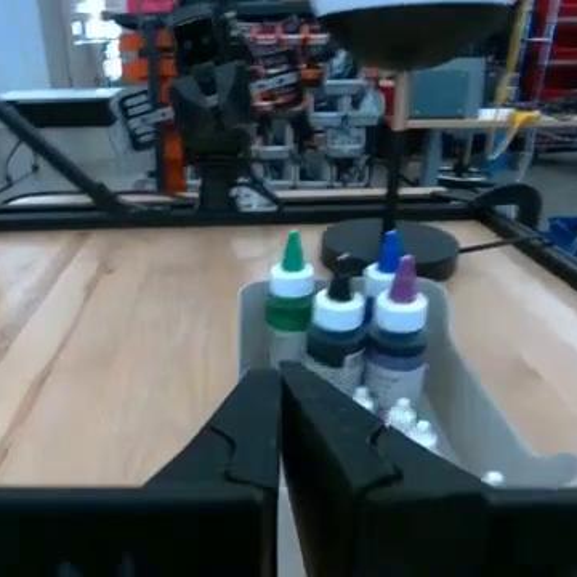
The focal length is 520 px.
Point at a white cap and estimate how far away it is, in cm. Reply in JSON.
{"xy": [337, 314], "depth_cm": 28.8}
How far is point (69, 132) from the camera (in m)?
3.757
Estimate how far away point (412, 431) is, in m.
0.274
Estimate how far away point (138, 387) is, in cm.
38.9
